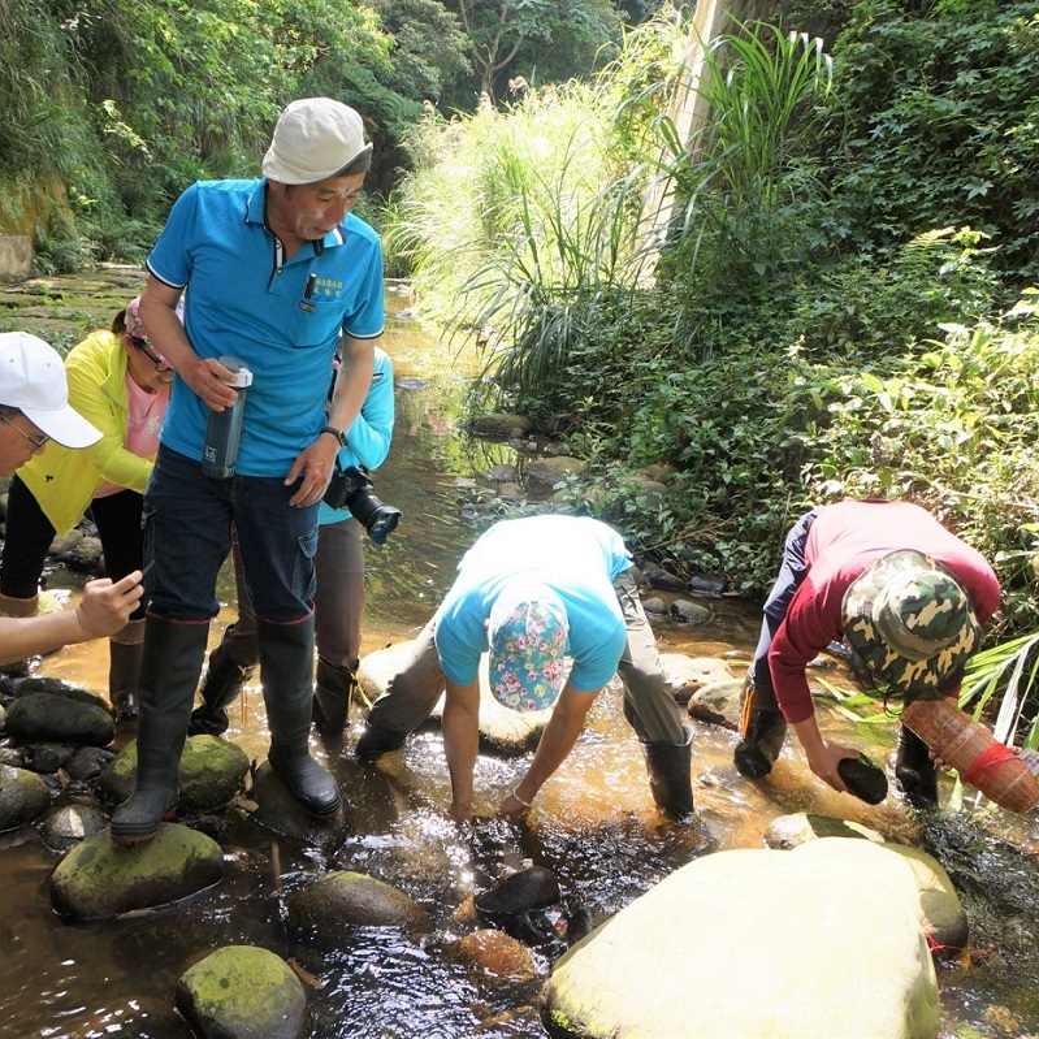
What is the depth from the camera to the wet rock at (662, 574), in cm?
508.6
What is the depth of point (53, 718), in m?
3.059
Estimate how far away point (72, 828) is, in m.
2.701
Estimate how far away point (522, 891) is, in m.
2.609
